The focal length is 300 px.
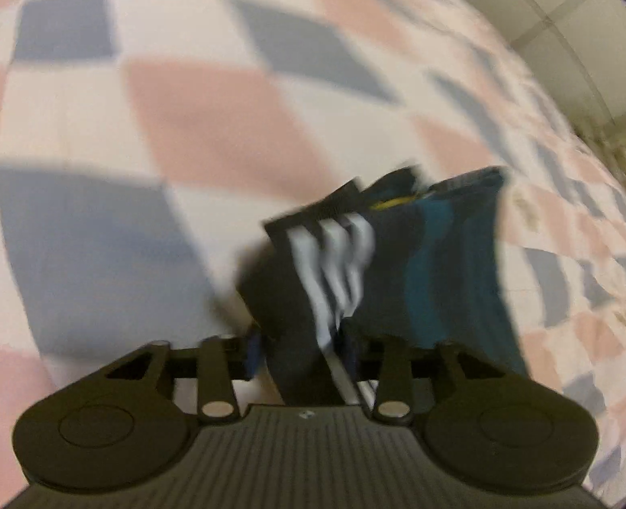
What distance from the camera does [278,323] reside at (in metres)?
0.14

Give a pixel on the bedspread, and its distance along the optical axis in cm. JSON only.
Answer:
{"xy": [191, 114], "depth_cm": 19.1}

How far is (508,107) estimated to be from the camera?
461 millimetres

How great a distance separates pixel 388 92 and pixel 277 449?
1.096ft

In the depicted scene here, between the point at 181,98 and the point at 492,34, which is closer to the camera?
the point at 181,98

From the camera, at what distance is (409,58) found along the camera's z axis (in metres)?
0.33

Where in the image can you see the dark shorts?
[393, 268]

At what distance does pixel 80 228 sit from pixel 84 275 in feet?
0.10

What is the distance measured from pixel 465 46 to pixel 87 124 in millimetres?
674

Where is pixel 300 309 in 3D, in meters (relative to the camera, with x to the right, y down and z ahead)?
(-0.006, 0.026, 0.137)

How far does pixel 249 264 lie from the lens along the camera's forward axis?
18.8cm

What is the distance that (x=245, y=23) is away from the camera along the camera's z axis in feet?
0.74

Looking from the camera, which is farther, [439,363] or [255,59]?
[255,59]

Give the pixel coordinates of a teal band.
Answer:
(429, 276)

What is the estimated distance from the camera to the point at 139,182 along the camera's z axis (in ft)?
0.55

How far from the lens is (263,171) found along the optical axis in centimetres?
20.6

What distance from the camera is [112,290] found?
14.6 cm

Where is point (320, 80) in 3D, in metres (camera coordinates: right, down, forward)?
(0.007, -0.166, 0.249)

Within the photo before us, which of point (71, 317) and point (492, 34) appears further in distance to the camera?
point (492, 34)

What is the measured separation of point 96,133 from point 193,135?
75 millimetres
